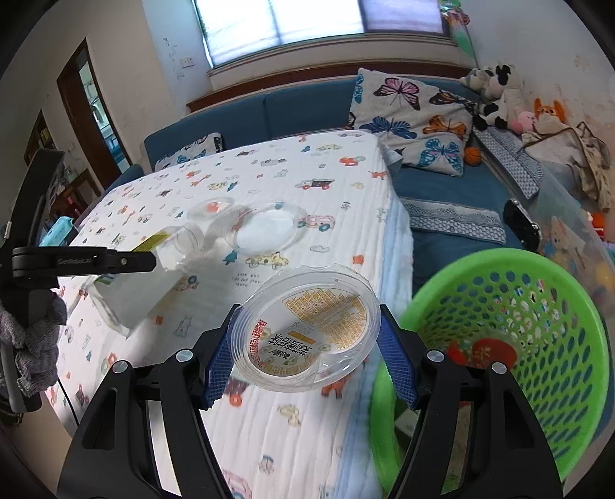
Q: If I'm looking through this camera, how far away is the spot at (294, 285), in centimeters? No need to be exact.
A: 9
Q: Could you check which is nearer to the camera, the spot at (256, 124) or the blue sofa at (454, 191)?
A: blue sofa at (454, 191)
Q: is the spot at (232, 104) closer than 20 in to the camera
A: No
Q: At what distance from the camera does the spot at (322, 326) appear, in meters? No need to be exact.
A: 0.10
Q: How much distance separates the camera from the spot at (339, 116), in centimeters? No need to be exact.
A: 105
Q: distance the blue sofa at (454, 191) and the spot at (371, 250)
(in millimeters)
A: 721
